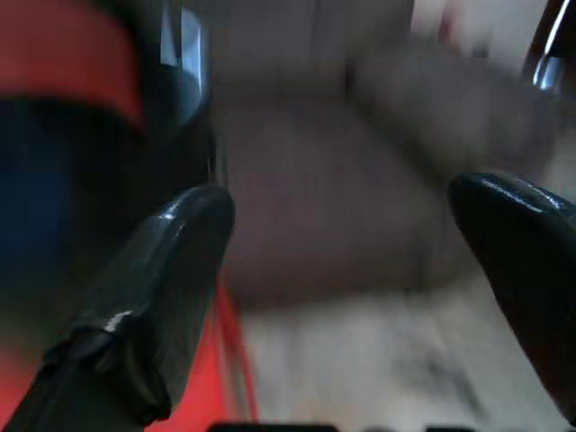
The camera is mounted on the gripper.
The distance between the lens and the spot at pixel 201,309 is 8.2cm.
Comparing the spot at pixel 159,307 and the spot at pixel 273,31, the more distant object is the spot at pixel 273,31.
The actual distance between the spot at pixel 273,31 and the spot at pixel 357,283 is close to 65.6cm.
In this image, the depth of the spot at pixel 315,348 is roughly 84.6cm.
